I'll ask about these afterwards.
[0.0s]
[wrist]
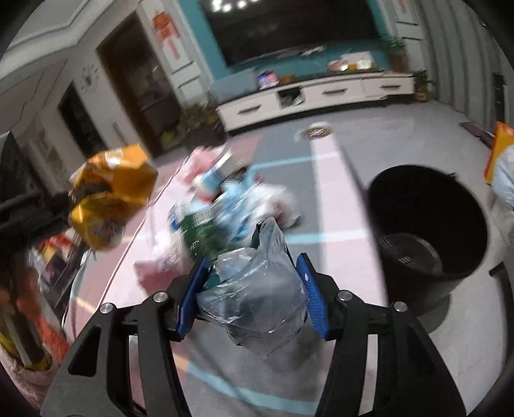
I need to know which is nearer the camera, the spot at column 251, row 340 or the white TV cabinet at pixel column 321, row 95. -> spot at column 251, row 340
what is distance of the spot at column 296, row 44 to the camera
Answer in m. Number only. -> 1.42
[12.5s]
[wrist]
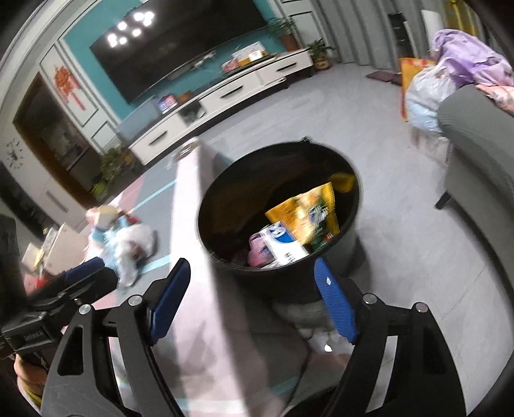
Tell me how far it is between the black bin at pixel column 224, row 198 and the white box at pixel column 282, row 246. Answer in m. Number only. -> 0.12
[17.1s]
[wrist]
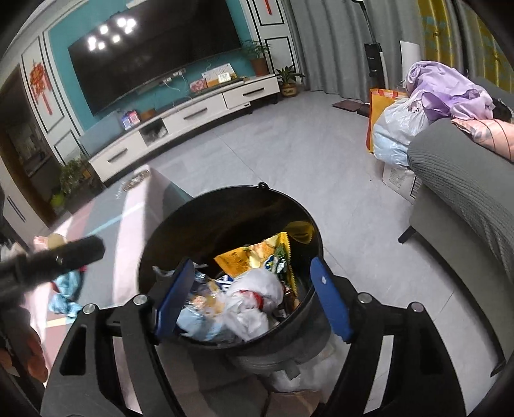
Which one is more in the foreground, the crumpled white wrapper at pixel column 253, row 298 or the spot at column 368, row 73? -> crumpled white wrapper at pixel column 253, row 298
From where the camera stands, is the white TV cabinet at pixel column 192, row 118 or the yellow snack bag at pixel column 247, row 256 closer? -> yellow snack bag
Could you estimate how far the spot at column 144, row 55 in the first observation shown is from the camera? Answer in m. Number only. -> 1.90
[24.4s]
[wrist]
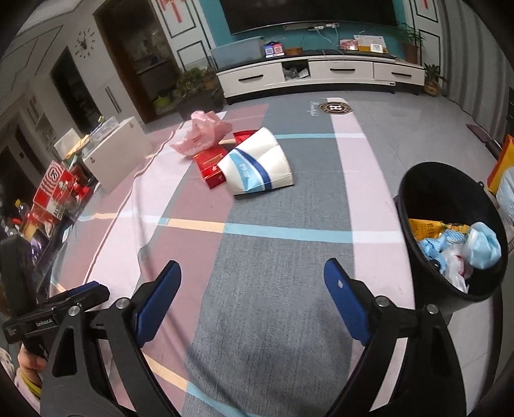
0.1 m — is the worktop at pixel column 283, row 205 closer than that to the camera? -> No.
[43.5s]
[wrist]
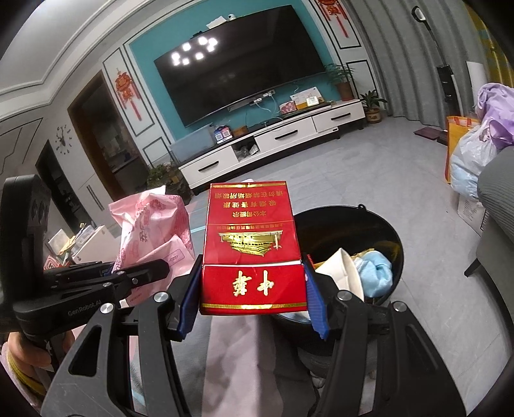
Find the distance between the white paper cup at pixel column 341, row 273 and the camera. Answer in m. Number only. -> 0.22
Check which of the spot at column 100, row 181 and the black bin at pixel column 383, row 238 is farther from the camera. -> spot at column 100, row 181
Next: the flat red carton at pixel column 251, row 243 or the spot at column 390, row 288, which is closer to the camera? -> flat red carton at pixel column 251, row 243
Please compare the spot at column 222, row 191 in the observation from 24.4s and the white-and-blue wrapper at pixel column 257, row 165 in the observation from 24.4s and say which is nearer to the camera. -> white-and-blue wrapper at pixel column 257, row 165 in the observation from 24.4s
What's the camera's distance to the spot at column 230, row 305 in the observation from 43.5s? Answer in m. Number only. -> 0.09
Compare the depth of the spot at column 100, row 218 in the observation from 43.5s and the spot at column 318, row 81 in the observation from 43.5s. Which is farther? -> spot at column 100, row 218 in the observation from 43.5s
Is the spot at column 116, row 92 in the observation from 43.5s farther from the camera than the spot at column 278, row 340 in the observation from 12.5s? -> Yes.
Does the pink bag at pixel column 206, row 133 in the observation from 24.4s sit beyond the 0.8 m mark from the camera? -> No.
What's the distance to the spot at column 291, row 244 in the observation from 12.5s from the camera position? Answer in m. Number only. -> 0.31
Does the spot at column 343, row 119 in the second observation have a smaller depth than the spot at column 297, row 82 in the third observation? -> Yes.
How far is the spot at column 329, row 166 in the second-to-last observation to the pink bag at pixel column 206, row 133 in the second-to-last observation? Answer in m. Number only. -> 0.21
